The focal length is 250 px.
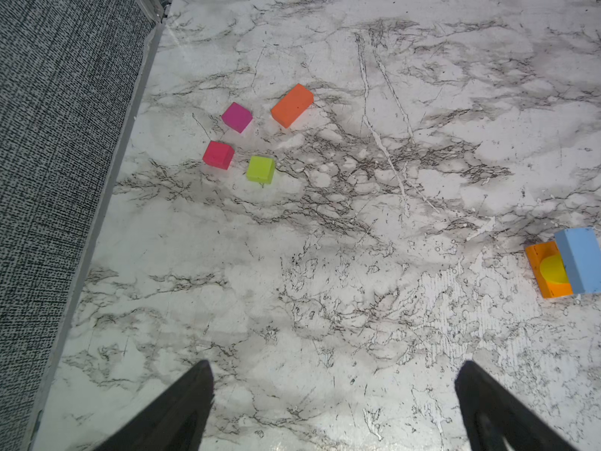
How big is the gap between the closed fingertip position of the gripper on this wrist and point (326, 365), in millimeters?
209

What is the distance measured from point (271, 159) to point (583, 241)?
357 mm

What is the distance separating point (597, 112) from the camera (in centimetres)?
30.9

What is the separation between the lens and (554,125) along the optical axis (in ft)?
1.03

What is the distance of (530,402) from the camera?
0.23m

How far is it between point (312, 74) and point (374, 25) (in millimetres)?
136

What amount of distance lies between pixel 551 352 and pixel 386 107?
0.35 meters

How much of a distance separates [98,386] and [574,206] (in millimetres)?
607

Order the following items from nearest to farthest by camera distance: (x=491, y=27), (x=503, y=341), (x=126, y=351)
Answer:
(x=503, y=341), (x=126, y=351), (x=491, y=27)

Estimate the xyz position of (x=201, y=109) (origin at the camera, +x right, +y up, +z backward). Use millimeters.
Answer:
(-147, 165, -412)

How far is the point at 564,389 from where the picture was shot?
0.750ft

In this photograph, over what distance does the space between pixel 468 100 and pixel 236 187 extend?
0.36 m

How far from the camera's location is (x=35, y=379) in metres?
0.36

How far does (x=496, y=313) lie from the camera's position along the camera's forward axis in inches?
10.27

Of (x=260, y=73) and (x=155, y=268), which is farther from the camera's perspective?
(x=260, y=73)

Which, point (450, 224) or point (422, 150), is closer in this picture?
point (450, 224)

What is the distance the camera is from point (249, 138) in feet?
1.26

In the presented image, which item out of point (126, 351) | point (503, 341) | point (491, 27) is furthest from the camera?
point (491, 27)

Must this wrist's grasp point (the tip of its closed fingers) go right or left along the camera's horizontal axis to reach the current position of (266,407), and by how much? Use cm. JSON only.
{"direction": "left", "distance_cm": 4.7}

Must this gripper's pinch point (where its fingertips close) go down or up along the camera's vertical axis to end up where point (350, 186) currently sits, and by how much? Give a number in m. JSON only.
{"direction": "up", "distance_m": 0.102}

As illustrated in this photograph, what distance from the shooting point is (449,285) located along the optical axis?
0.28m

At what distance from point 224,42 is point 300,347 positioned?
0.46 metres

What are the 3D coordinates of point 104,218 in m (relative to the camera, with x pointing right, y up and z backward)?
(-0.261, 0.009, -0.381)

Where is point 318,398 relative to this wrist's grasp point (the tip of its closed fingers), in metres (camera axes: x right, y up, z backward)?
(0.009, -0.123, -0.178)

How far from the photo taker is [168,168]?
1.275 feet

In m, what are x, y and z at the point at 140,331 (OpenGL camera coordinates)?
(-0.187, -0.118, -0.325)
